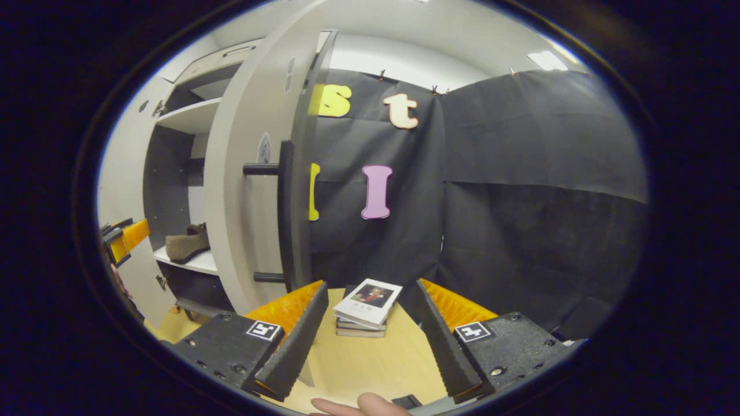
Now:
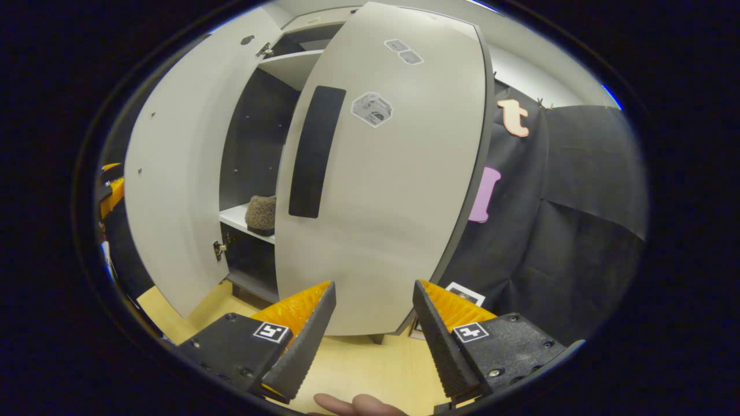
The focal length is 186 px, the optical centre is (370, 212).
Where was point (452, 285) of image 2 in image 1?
[365, 281]
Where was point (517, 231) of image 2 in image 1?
[427, 217]
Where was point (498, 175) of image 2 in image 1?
[389, 170]
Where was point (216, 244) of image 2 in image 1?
[158, 277]
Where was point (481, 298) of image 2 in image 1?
[399, 288]
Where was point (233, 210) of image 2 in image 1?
[162, 249]
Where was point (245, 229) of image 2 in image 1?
[170, 262]
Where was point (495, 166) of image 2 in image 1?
[383, 163]
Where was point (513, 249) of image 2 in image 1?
[429, 235]
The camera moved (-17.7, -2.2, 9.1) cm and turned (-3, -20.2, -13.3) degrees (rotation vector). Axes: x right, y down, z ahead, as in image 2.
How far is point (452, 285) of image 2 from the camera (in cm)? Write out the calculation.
Same point in image 1: (365, 281)
Lens distortion: too large to triangulate
Estimated depth ~ 73.9 cm
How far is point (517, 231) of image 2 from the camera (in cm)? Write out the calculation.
Same point in image 1: (427, 217)
Lens distortion: too large to triangulate
Estimated depth ~ 88.7 cm
